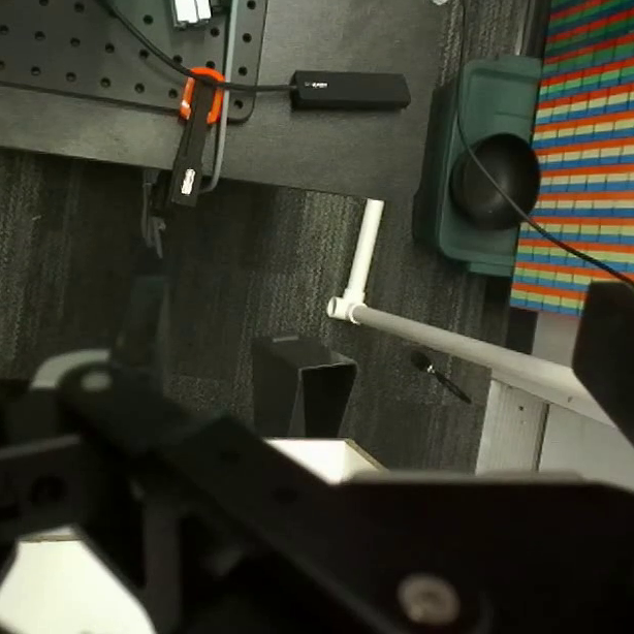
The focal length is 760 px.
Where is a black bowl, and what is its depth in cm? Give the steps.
Location: (506, 155)
Edges: (495, 134), (495, 229)
Size in the image = 229 − 134 = 95 px
Real size ≈ 19.8 cm
Distance from the camera = focal length × real size / size in the image = 760 × 19.8 / 95 = 158.4 cm
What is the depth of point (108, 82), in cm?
59.5
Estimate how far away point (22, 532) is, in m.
0.113
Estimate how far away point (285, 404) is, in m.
1.347
